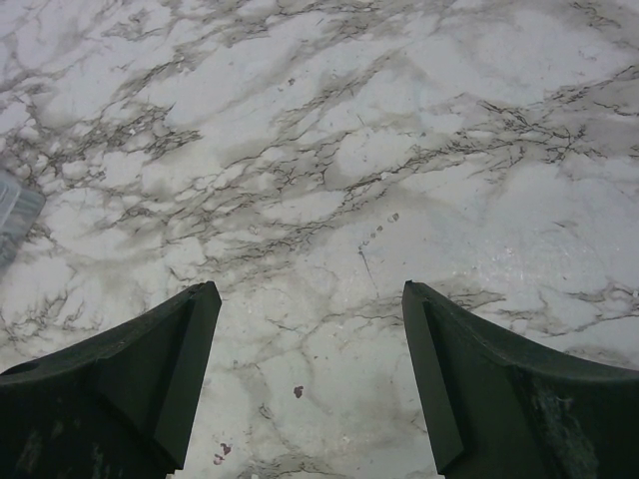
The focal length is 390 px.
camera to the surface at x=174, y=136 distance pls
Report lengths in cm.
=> 39.8 cm
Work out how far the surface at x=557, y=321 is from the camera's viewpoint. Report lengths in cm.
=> 26.4 cm
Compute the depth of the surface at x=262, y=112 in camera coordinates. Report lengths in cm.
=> 37.1 cm
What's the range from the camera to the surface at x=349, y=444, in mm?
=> 288 mm
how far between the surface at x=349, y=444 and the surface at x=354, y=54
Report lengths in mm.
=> 327 mm
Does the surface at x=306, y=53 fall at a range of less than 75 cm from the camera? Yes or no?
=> yes
